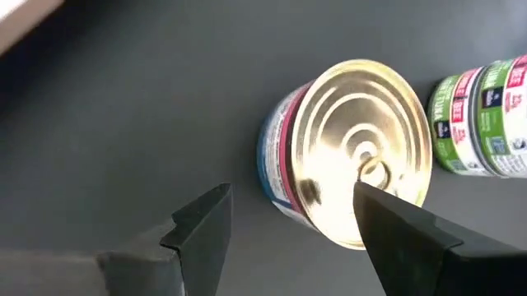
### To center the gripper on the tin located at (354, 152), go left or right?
Right.

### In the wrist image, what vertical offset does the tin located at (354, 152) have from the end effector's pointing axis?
1.4 cm up.

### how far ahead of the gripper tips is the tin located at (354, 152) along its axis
1.5 cm.

